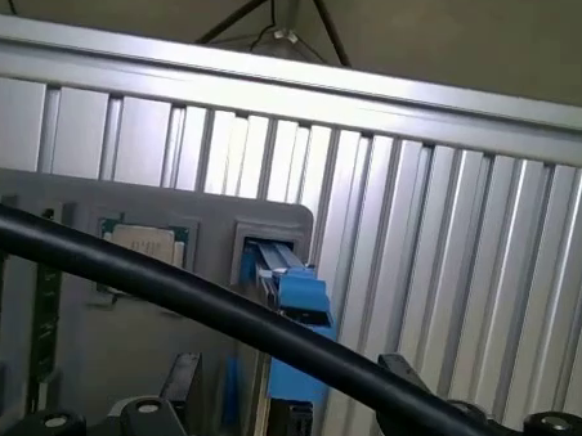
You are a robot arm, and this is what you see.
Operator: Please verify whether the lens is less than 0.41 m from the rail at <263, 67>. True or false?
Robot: True
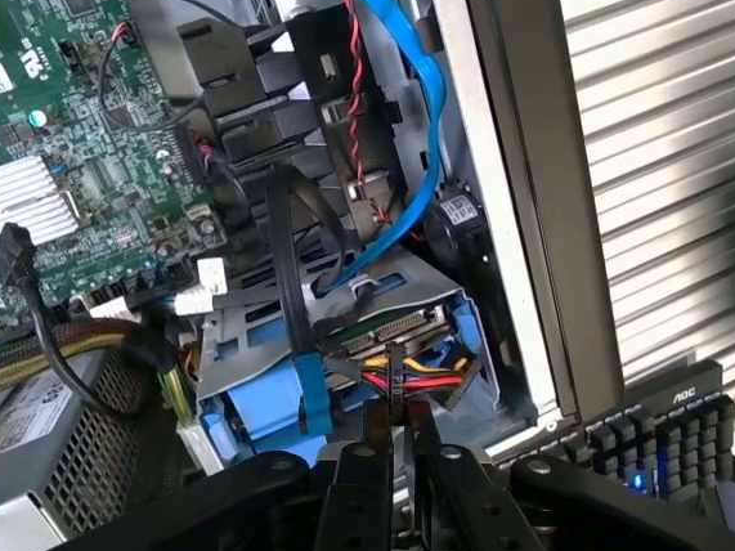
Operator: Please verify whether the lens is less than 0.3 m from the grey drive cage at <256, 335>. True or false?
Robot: True
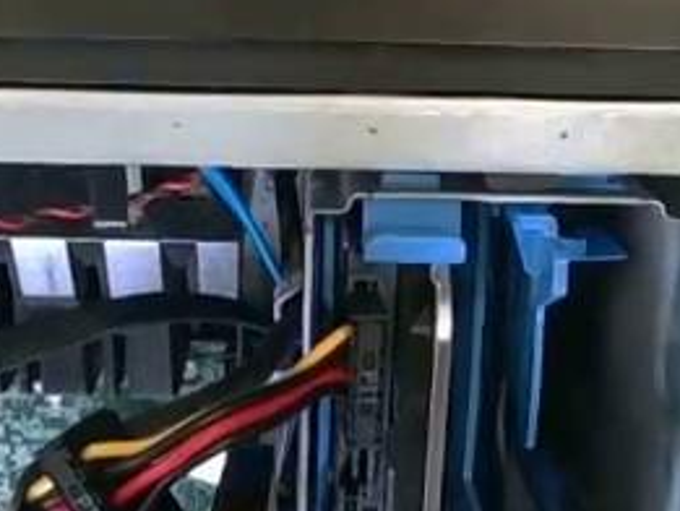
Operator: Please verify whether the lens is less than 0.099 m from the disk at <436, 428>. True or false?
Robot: False
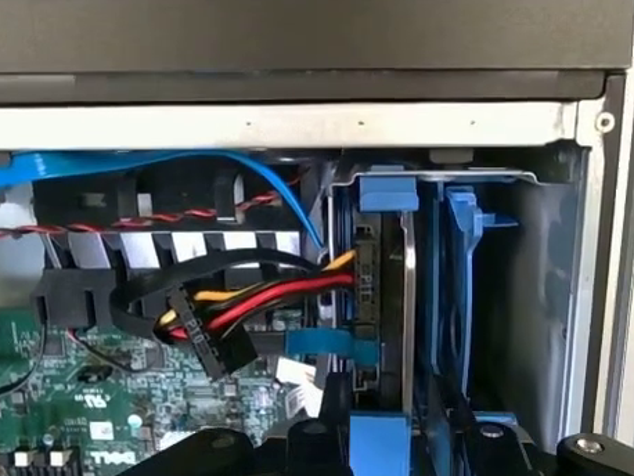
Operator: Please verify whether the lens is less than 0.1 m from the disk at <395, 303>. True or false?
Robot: False
